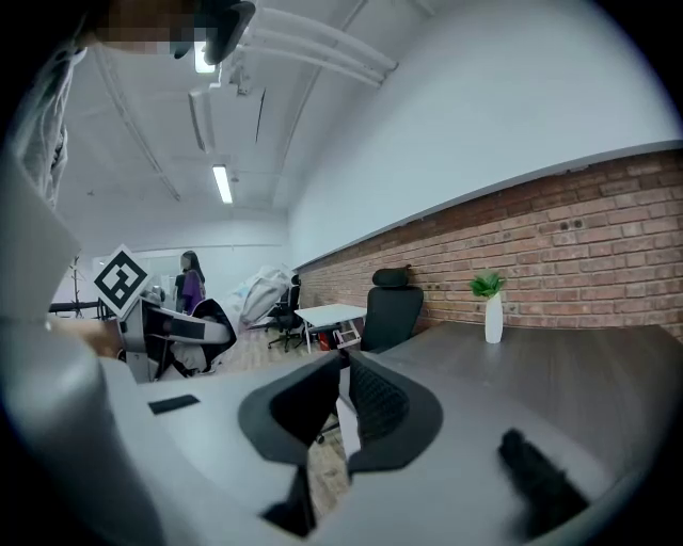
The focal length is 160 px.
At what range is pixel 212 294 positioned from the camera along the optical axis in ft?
10.521

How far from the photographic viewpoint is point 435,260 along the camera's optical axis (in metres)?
0.952

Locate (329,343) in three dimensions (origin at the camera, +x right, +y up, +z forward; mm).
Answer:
(-107, -559, 1178)

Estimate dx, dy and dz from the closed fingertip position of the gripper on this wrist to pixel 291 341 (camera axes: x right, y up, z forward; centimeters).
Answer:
(-93.0, -123.5, 263.2)

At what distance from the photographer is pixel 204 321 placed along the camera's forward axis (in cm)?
15.8

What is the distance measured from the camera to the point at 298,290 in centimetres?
269.6

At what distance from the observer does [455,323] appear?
807mm

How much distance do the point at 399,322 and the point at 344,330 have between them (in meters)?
0.608

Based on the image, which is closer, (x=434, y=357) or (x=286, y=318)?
(x=434, y=357)

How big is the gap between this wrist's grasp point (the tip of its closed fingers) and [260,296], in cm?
17.7

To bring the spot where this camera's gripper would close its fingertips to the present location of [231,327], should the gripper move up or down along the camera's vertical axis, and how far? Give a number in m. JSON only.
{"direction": "down", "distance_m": 0.023}

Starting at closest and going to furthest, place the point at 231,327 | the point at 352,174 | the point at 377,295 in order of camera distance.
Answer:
the point at 231,327
the point at 377,295
the point at 352,174

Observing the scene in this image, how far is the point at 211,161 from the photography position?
2.000 meters

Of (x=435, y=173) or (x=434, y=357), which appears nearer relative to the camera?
(x=434, y=357)

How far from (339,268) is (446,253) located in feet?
4.496

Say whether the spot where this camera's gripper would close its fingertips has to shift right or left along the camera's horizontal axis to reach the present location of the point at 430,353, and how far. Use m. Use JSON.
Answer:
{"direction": "right", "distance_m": 0.350}

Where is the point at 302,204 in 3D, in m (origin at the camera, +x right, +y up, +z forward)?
(-0.767, 1.276, 2.868)

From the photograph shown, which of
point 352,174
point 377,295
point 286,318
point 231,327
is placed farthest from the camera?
point 286,318

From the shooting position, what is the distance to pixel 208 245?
10.592 ft

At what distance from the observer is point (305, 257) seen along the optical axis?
2864 mm

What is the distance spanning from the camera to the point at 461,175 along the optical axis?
63.5 centimetres

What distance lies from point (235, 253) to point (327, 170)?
3.053 m

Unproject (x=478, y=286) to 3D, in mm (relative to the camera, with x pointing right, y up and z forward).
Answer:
(548, -60, 538)

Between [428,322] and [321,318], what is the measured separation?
870 mm

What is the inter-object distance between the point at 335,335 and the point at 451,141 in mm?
1586

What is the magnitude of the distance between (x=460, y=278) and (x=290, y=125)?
107.22 inches

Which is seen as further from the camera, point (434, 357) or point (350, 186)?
point (350, 186)
